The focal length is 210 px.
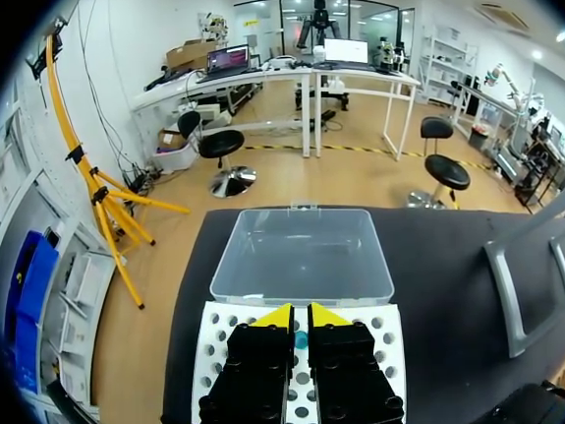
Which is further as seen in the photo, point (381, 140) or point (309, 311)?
point (381, 140)

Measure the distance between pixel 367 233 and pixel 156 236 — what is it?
1.49 meters

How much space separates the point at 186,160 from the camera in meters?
1.72

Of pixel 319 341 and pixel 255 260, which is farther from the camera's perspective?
pixel 255 260

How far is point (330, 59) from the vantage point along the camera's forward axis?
4.228 feet

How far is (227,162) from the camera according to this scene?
145.6 centimetres

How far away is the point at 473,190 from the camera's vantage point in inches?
50.77

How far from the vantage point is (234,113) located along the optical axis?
8.519ft

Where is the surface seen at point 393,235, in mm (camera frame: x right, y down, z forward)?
(132, 27, 223)

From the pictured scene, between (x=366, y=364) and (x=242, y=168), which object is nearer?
(x=366, y=364)

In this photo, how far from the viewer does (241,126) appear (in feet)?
5.99

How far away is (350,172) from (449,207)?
0.83m

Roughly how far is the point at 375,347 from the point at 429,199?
1560mm

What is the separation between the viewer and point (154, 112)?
181.6 centimetres

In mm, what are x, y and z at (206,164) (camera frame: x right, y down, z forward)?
(-700, -440, 1811)

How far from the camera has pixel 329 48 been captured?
123.2cm

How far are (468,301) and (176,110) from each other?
286.4 centimetres
